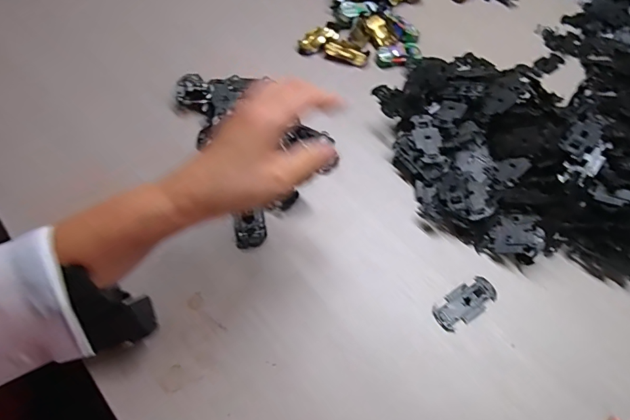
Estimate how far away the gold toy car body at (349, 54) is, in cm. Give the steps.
Endpoints: (323, 47), (368, 60)
True size ≈ 6.5 cm
Apparent size = √((368 − 323)² + (60 − 47)²) = 47 px
Focal length ≈ 420 px
Depth = focal length × true size ÷ apparent size = 420 × 6.5 ÷ 47 = 58.1 cm
